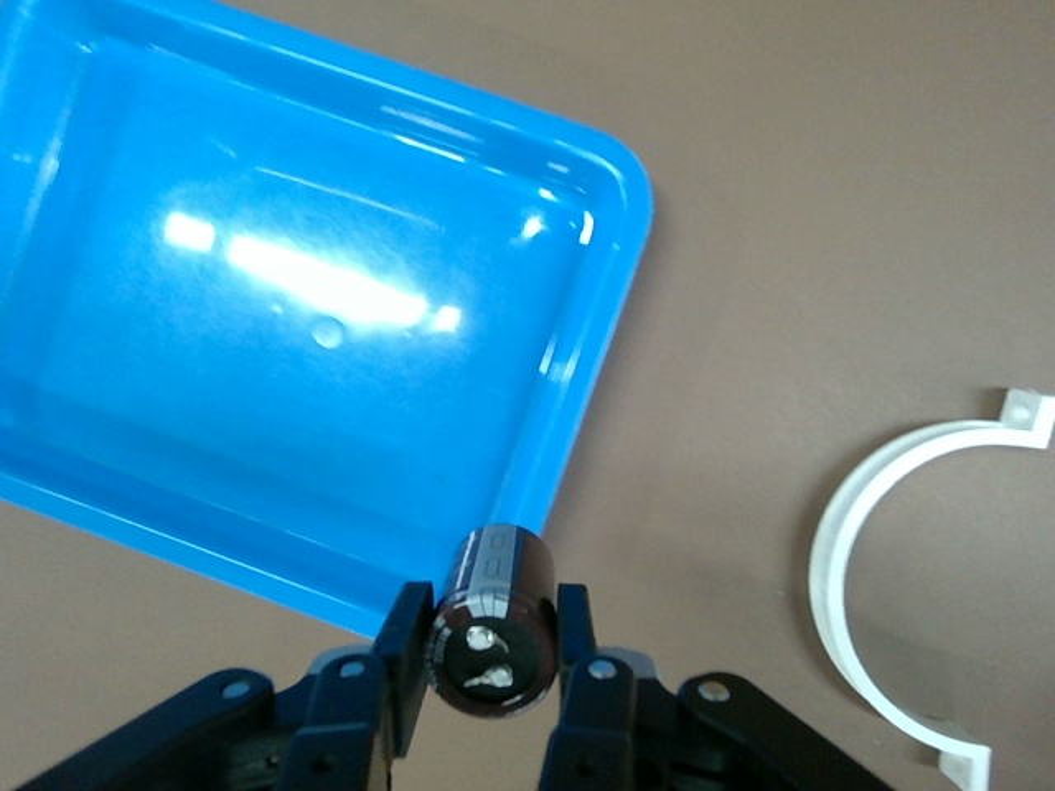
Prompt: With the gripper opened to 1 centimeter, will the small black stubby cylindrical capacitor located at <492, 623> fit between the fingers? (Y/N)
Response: N

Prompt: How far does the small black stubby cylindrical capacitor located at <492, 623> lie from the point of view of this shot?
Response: 0.135 meters

